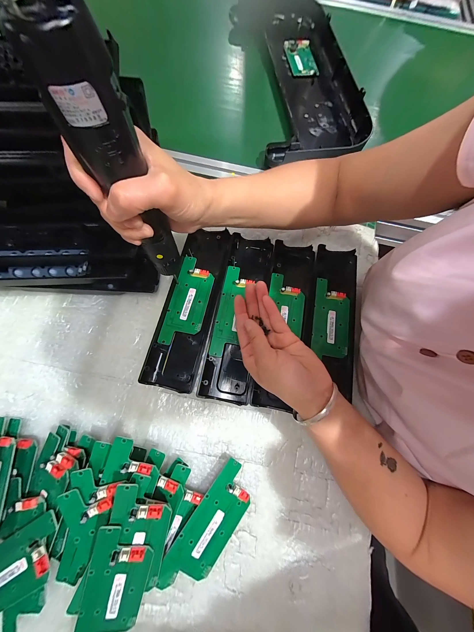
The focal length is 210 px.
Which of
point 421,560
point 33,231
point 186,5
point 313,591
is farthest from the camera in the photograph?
point 186,5

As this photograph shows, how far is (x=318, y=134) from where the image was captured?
442 mm

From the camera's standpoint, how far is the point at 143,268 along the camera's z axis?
29.5cm

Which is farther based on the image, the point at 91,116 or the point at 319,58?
the point at 319,58

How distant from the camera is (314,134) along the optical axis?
0.44 metres

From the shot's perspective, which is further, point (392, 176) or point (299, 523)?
point (299, 523)

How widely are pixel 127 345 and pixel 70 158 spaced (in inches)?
8.73

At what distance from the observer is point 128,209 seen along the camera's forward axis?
0.15 m

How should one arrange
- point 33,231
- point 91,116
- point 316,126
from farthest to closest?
point 316,126 > point 33,231 > point 91,116

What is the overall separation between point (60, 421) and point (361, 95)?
0.74 m

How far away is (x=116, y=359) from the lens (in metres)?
0.30

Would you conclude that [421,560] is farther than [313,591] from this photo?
No

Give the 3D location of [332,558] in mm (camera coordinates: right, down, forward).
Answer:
(111, 282, 246)

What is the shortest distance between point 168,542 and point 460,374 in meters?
0.33

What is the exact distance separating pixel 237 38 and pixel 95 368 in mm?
804

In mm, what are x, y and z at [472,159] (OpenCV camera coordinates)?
(166, -111, 150)

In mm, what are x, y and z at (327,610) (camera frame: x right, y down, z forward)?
(100, 327, 236)

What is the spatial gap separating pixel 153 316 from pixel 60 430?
6.75 inches

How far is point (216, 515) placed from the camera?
24.4 centimetres

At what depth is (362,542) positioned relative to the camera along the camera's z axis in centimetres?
25.3

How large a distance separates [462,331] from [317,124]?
0.51 metres

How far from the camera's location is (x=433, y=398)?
0.17 m

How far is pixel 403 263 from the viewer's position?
19.9 cm
